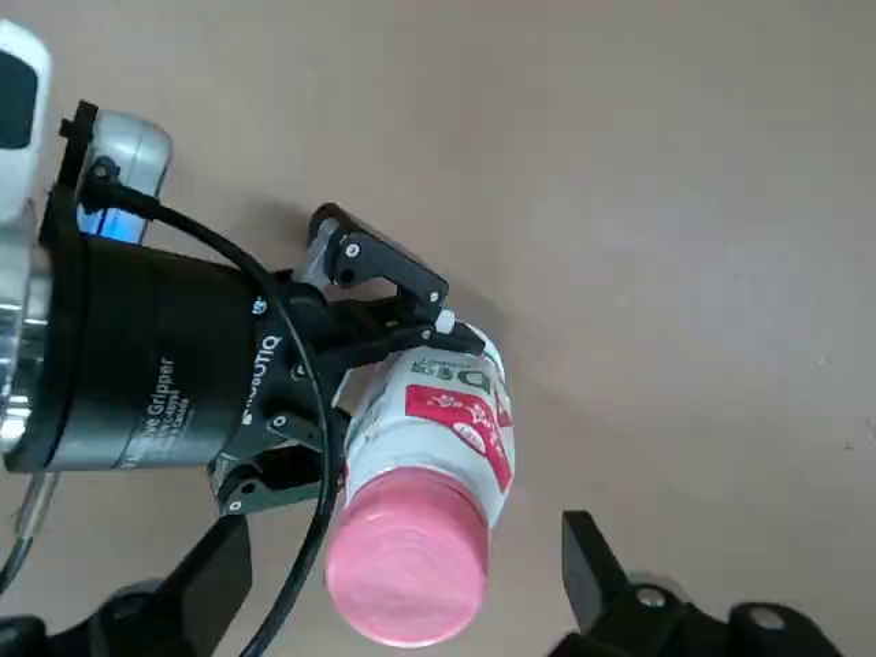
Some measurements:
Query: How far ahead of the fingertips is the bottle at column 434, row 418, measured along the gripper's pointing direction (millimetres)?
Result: around 14 mm
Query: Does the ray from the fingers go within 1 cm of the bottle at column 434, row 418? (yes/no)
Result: no
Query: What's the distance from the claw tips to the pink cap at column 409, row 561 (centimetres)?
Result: around 2.9 cm
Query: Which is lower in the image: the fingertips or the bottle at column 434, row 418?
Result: the fingertips
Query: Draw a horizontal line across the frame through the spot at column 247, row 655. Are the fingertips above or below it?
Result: above
